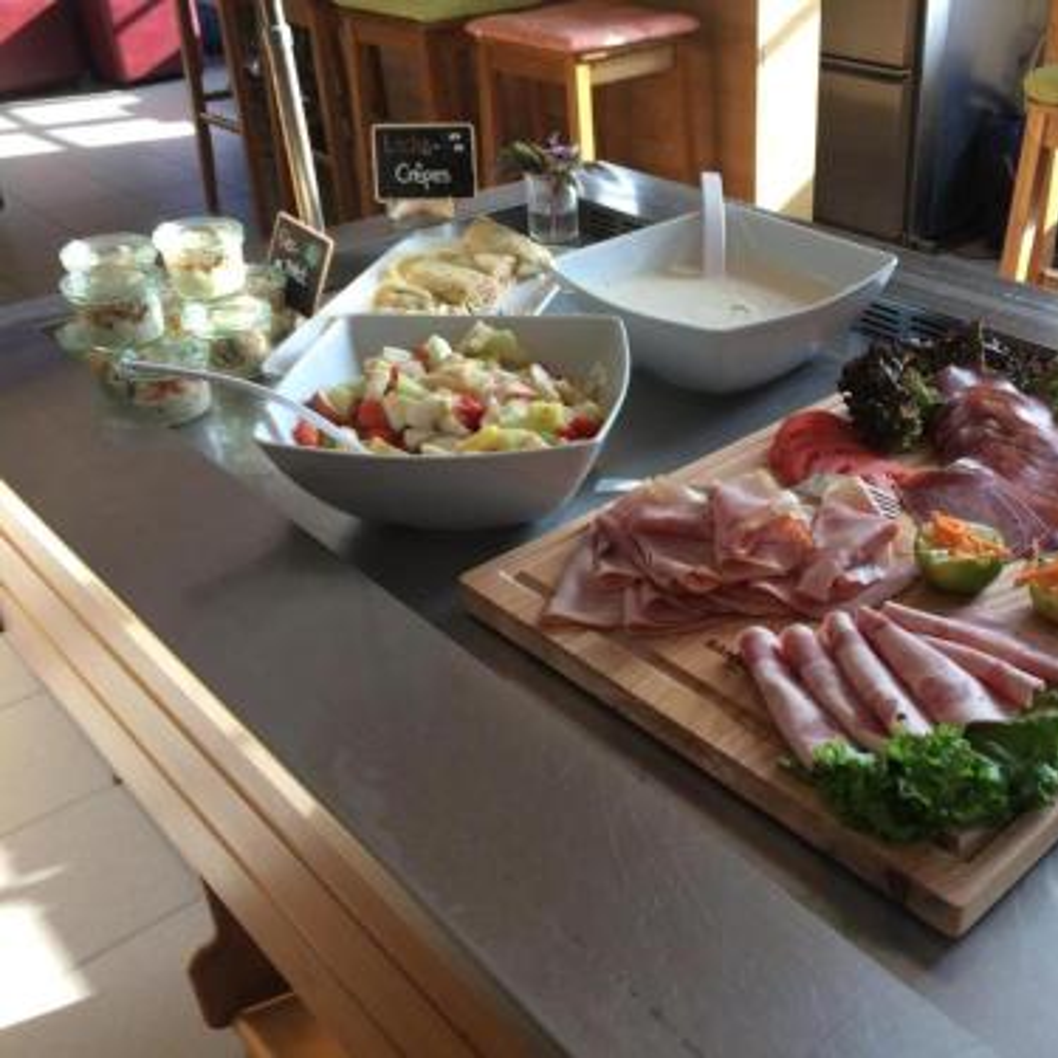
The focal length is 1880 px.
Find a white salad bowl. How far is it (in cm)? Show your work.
Pixel: (450, 472)
Opposite edges: (266, 452), (622, 402)
Size in the image = √((622 - 266)² + (452 - 402)²) = 359 px
True size ≈ 21.7 cm
Depth = focal length × true size / size in the image = 1880 × 21.7 / 359 = 113.6 cm
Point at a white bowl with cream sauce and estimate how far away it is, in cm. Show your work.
Pixel: (732, 306)
Opposite edges: (565, 286), (878, 292)
Size in the image = √((878 - 565)² + (292 - 286)²) = 313 px
True size ≈ 23.4 cm
Depth = focal length × true size / size in the image = 1880 × 23.4 / 313 = 140.5 cm
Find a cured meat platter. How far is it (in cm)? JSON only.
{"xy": [751, 749], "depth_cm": 97.8}
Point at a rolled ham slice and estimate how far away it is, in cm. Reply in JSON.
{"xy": [994, 644], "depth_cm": 101.6}
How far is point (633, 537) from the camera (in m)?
1.10
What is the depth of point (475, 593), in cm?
109.5
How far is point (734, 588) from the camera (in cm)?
108.1
